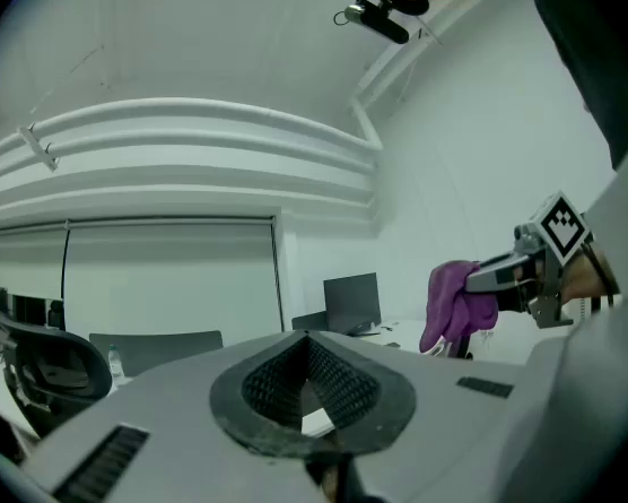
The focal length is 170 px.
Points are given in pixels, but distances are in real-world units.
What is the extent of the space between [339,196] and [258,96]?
4.345 ft

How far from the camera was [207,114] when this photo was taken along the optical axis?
0.595 meters

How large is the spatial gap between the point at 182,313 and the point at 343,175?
1738mm

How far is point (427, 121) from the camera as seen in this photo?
117.3 cm

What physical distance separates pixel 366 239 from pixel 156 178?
1.812m

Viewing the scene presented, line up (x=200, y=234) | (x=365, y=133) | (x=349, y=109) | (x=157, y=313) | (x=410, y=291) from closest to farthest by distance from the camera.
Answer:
(x=157, y=313), (x=200, y=234), (x=365, y=133), (x=410, y=291), (x=349, y=109)

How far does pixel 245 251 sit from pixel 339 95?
1.881 m

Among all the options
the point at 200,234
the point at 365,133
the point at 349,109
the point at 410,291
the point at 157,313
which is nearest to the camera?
the point at 157,313

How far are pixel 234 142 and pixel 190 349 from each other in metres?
1.159

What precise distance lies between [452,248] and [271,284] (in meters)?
1.456

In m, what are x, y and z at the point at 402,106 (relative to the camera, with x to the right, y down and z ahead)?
(0.945, -1.512, 1.349)

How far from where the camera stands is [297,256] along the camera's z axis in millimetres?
1208

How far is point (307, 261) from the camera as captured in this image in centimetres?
125.7

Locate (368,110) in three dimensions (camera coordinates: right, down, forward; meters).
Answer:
(0.677, -1.706, 1.658)

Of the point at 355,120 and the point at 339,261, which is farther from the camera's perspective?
the point at 355,120

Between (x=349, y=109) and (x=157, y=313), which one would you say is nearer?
(x=157, y=313)

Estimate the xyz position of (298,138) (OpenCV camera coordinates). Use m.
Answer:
(-0.139, -1.079, 1.438)

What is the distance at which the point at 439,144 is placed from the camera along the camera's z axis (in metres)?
1.129

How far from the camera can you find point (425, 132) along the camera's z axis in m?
1.218

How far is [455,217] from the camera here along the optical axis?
1112 mm

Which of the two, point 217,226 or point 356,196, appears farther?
point 356,196

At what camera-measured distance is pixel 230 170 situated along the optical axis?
1.027 metres

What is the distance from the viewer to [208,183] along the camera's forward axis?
103.1 centimetres
